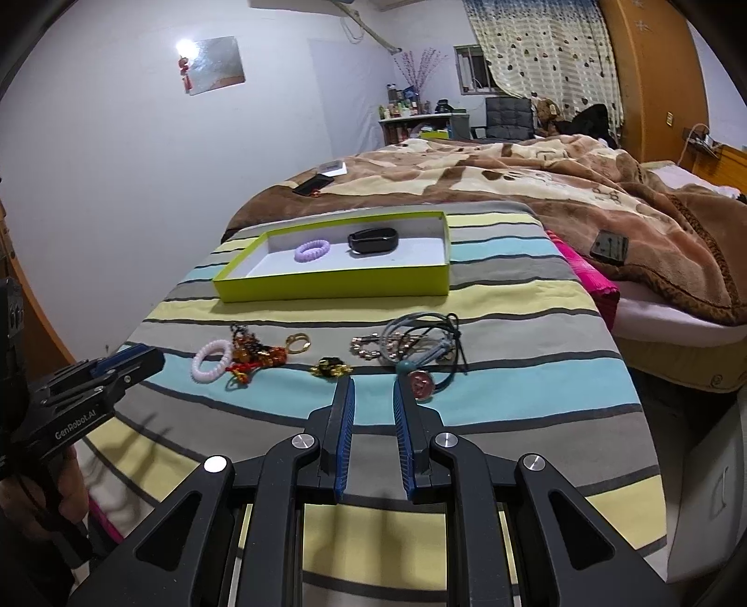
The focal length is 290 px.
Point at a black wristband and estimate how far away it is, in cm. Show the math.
Location: (373, 239)
Opposite edges: (348, 244), (398, 238)
Apparent size = √((398 − 348)² + (244 − 238)²) = 50 px
True size ≈ 6.3 cm
Distance = focal length × true size ÷ apparent size = 290 × 6.3 ÷ 50 = 36.5 cm
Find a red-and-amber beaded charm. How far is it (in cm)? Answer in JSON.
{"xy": [254, 357], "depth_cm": 22.7}
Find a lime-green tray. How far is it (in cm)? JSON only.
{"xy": [336, 286], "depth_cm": 28.2}
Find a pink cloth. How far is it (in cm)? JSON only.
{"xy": [592, 275], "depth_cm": 36.3}
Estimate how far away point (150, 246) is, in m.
1.166
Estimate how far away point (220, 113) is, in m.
1.199
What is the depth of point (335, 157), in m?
2.017
